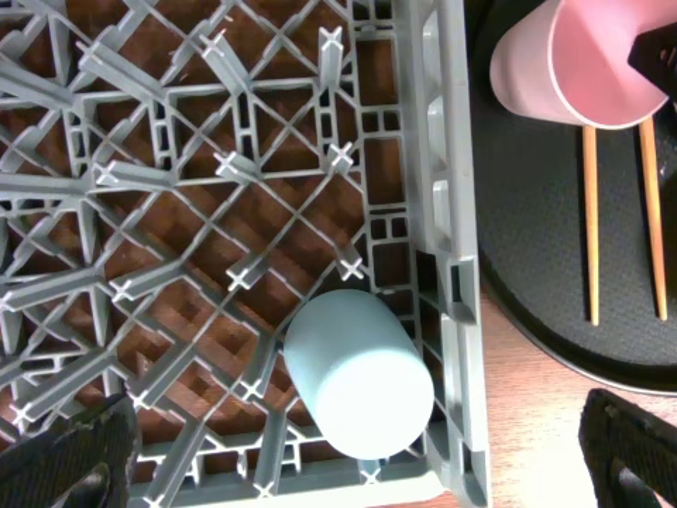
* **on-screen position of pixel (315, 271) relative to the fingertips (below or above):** Above.
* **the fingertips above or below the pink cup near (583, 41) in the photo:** Below.
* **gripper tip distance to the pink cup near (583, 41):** 9.6 in.
